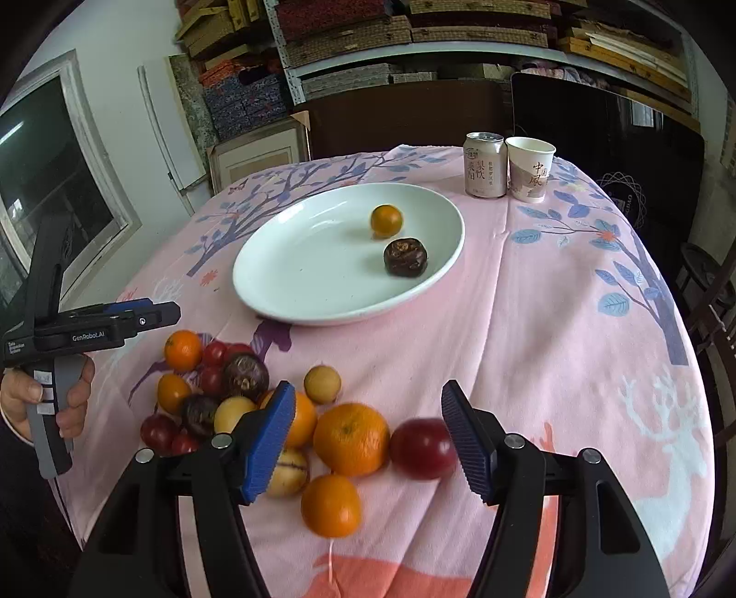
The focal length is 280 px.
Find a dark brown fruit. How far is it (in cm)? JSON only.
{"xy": [405, 256], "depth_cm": 25.8}
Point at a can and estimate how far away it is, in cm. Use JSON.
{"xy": [484, 150], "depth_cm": 30.9}
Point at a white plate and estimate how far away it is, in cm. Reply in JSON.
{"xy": [313, 267], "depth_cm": 31.0}
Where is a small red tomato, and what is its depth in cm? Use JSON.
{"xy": [213, 356], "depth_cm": 22.9}
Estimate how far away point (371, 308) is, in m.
0.208
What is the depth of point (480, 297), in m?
0.242
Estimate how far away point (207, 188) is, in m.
1.340
